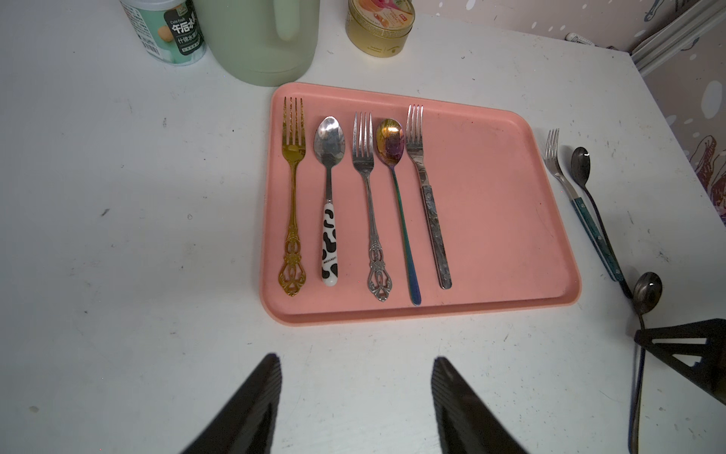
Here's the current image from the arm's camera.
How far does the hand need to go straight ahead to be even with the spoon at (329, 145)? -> Approx. 24.2 cm.
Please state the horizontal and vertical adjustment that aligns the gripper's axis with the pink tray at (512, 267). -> Shift 19.1 cm right and 10.1 cm down.
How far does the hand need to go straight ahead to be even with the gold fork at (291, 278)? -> Approx. 13.6 cm.
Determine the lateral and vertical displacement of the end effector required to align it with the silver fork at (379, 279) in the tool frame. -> Go 2.2 cm right and 8.6 cm down.
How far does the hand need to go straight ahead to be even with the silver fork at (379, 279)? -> Approx. 15.4 cm.
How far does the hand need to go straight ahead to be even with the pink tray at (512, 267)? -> Approx. 19.5 cm.
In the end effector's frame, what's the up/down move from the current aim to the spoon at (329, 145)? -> A correction of 2.8 cm up.
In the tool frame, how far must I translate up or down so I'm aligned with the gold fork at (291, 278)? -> Shift 7.0 cm down.
